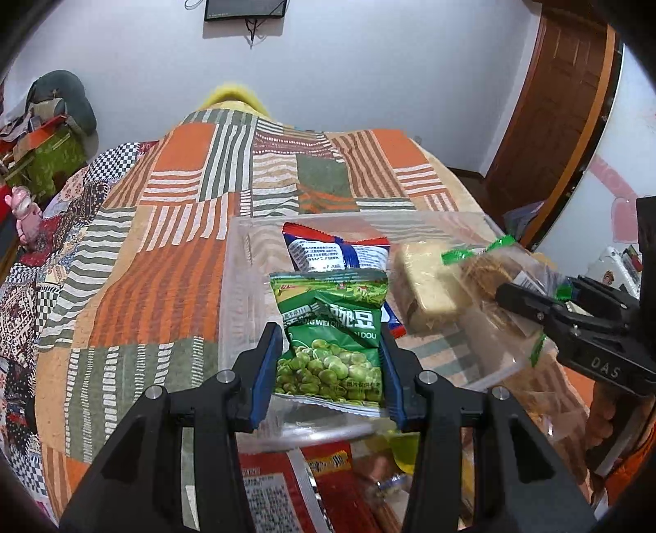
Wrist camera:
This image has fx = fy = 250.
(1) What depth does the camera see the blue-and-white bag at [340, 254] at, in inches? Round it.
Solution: 7in
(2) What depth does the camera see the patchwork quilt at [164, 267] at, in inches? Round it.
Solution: 10in
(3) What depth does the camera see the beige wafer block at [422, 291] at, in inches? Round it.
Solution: 8in
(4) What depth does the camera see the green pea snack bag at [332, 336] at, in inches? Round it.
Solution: 4in
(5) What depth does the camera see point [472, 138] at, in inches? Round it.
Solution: 66in
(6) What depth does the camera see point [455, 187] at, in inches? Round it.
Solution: 20in
